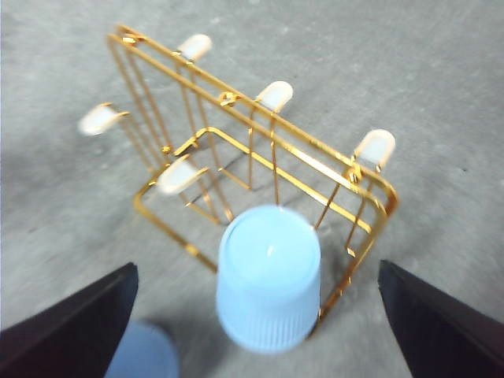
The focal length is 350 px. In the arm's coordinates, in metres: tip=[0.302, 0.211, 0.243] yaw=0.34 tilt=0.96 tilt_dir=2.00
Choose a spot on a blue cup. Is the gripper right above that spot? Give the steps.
Blue cup: at (268, 276)
Where the gripper would land: (276, 327)
Gap right in the picture ~ -0.003 m
Gap up in the picture ~ 0.022 m
Picture right, in the arm's axes = (cos(yaw), sin(yaw)) = (cos(0.34), sin(0.34)) = (0.943, 0.333)
Picture up, in the arm's axes = (-sin(yaw), cos(yaw)) = (-0.333, 0.943)
Move = gap right * picture right + gap up * picture up = -0.003 * (0.943, 0.333) + 0.022 * (-0.333, 0.943) = (-0.010, 0.020) m
Goal = tip + move = (0.302, 0.211) + (-0.010, 0.020) = (0.292, 0.231) m
Length of the move = sqrt((-0.010)**2 + 0.020**2) = 0.022 m
Lined up (within 0.02 m)? 0.022 >= 0.02, so no
